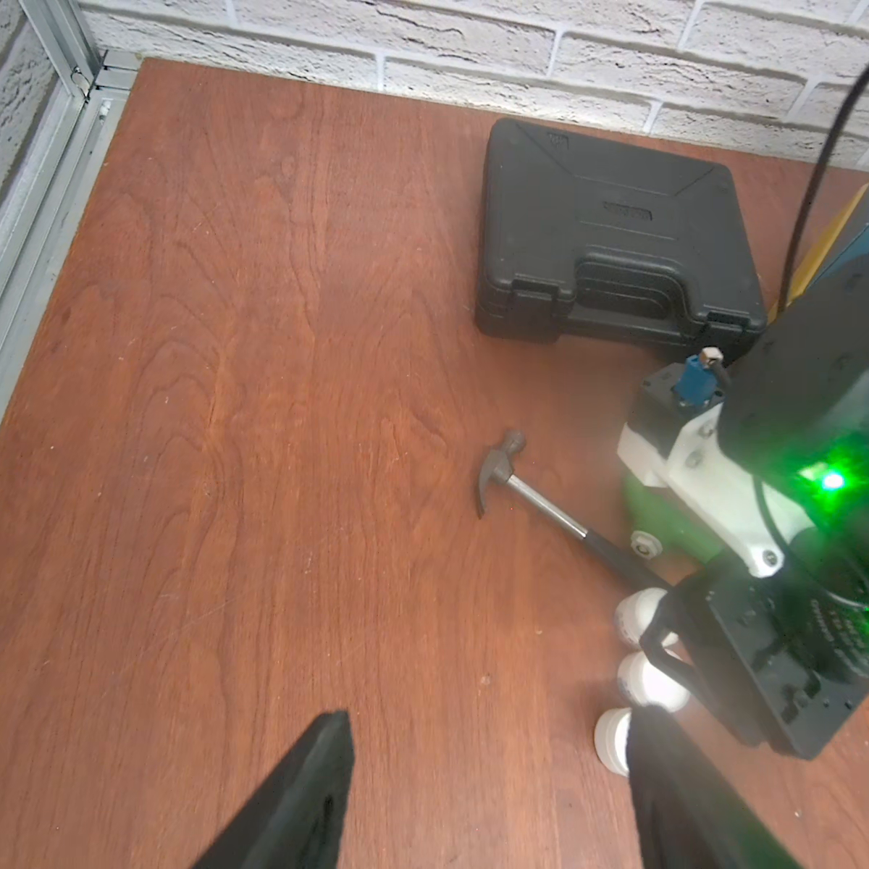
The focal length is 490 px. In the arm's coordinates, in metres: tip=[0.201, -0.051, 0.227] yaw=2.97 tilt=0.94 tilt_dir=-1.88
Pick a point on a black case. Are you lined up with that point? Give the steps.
Black case: pixel (613, 233)
Going straight down, the gripper lands at: (430, 707)
Gap right in the picture: about 0.125 m
Gap up in the picture: about 0.317 m
Picture right, in the arm's axes = (cos(yaw), sin(yaw)) = (cos(2.97), sin(2.97)) = (-0.985, 0.171)
Picture up, in the arm's axes = (-sin(yaw), cos(yaw)) = (-0.171, -0.985)
Move = gap right * picture right + gap up * picture up = 0.125 * (-0.985, 0.171) + 0.317 * (-0.171, -0.985) = (-0.177, -0.291) m
Target = tip + move = (0.201, -0.051) + (-0.177, -0.291) = (0.024, -0.342) m
Length of the move = sqrt((-0.177)^2 + (-0.291)^2) = 0.341 m
Lined up (within 0.02 m)? 0.341 >= 0.02, so no
